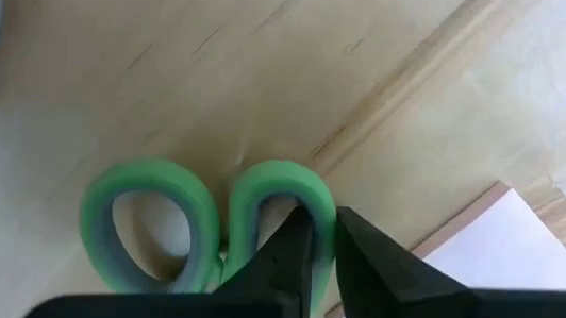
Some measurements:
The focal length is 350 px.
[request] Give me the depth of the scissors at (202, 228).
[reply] 0.110 metres
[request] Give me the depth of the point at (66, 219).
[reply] 0.124 metres
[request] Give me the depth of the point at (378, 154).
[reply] 0.114 metres
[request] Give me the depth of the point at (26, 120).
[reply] 0.112 metres
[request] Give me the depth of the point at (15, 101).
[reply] 0.110 metres
